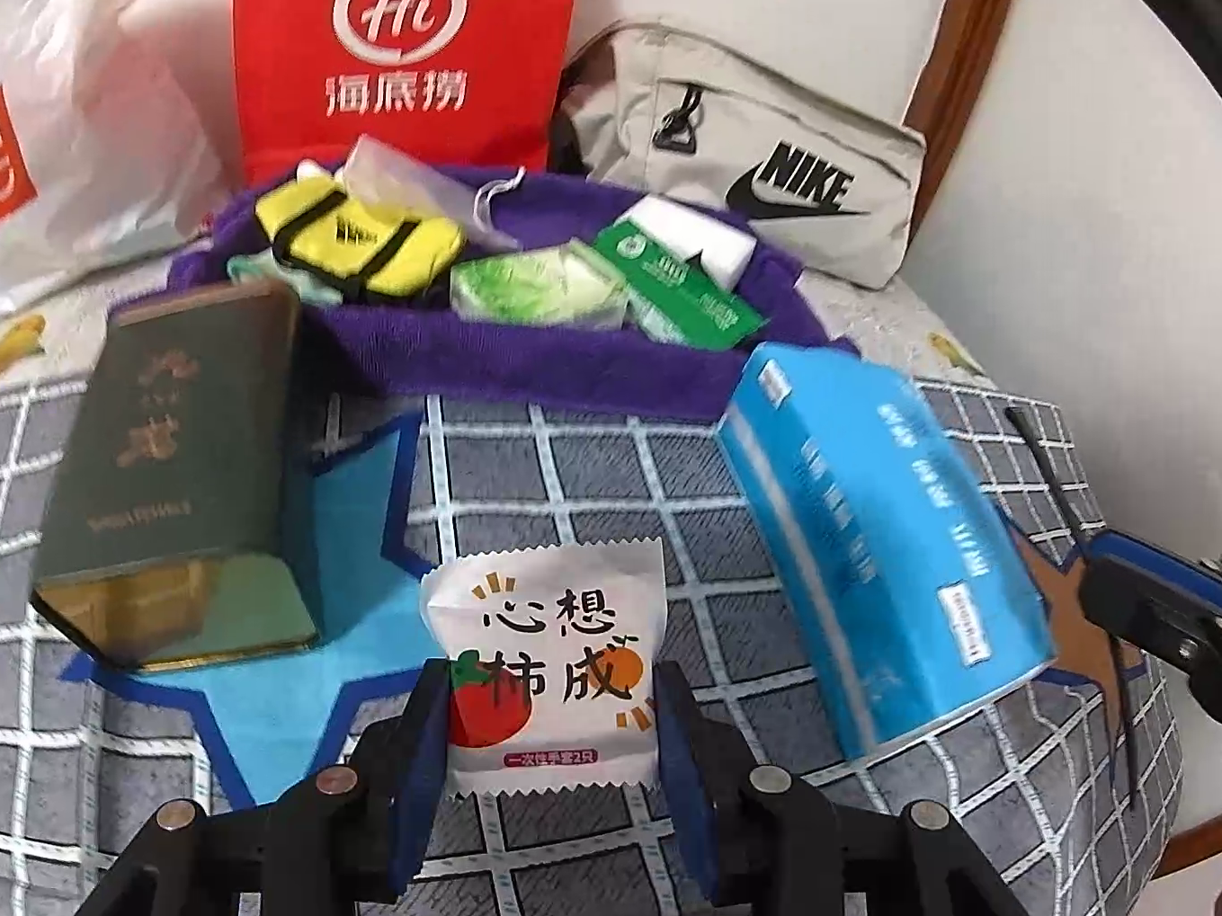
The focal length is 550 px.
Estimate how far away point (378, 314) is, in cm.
19.5
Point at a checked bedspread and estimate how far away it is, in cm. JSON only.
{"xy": [560, 486], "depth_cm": 21.3}
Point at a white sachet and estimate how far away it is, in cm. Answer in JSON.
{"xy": [550, 646], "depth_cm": 11.6}
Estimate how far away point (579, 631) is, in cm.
11.9
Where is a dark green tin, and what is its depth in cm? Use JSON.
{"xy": [172, 468], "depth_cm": 11.7}
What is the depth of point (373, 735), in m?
0.09
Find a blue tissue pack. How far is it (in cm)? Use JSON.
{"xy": [884, 541], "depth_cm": 15.1}
